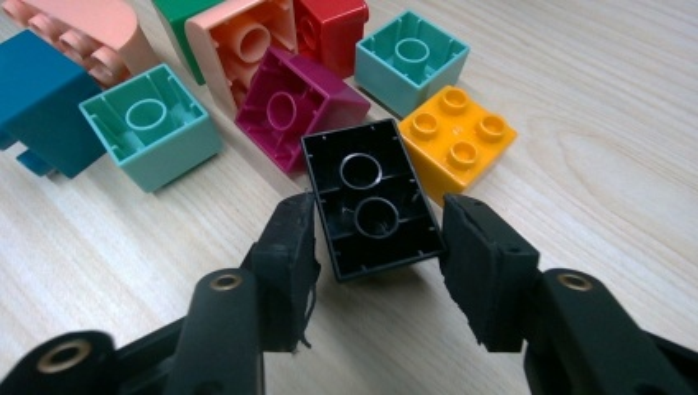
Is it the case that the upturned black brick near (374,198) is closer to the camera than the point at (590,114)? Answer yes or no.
yes
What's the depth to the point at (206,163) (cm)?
13.6
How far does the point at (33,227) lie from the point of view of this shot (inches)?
4.8
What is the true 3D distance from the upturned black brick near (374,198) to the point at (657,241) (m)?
0.112
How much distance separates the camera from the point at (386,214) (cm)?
9.3
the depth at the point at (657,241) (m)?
0.127
